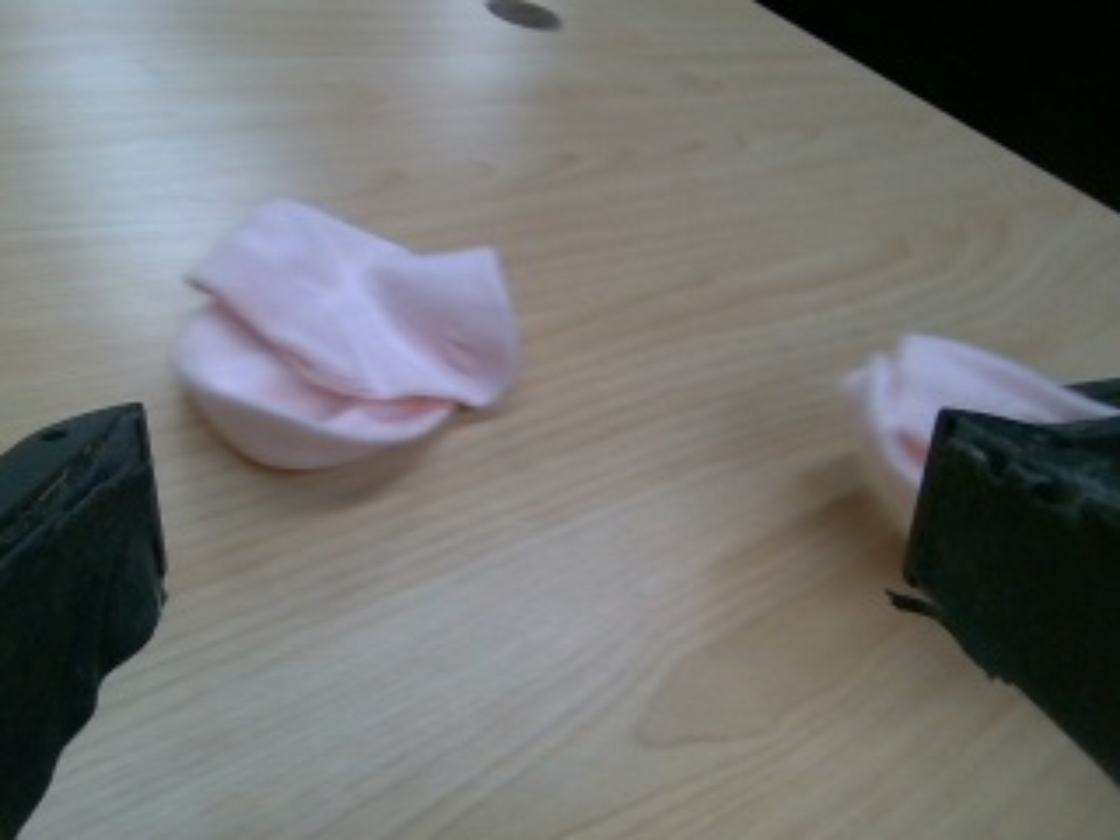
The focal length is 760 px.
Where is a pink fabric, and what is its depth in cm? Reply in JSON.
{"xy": [348, 341], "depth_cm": 21.1}
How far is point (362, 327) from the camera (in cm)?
21.9
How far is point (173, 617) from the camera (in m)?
0.161
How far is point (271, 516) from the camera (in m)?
0.184
